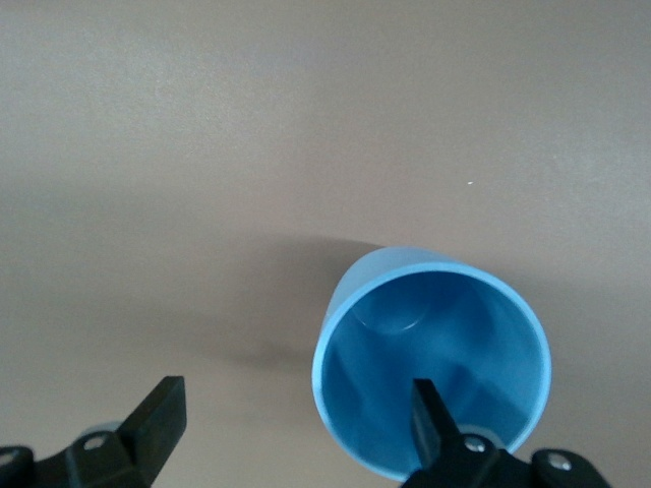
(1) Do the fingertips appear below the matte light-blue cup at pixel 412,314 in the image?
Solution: Yes
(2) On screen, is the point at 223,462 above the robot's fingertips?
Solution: No
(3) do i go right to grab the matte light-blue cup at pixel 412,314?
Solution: Yes
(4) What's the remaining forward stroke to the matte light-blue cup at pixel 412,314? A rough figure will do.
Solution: About 7 cm
